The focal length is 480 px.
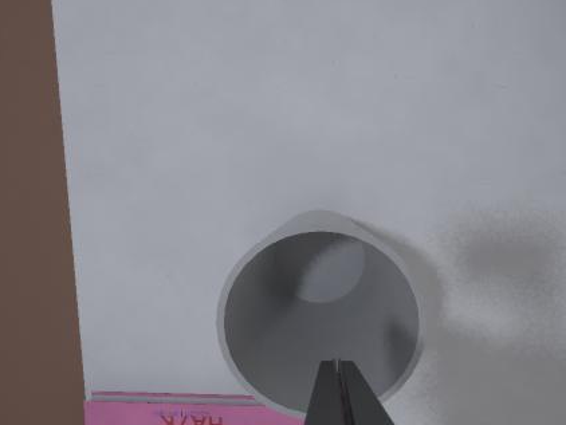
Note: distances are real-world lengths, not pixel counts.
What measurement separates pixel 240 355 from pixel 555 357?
0.637 ft

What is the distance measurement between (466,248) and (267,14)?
16.7cm

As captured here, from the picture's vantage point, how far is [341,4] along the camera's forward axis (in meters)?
0.245

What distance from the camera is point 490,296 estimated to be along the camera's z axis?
269 millimetres

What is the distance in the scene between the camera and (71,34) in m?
0.258

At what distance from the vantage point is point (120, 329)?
28.8cm

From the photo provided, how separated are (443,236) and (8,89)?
0.830 feet

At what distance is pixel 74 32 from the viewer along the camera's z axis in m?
0.257

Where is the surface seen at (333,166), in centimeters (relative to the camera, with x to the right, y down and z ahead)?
(2.8, -2.5, 26.1)

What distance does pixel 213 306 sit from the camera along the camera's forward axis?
0.282 meters

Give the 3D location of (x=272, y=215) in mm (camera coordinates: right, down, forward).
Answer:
(-5, 2, 269)

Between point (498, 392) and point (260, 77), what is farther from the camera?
point (498, 392)

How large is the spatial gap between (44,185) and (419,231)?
213 millimetres

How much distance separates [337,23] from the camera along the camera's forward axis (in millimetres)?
247

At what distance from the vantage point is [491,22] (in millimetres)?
241
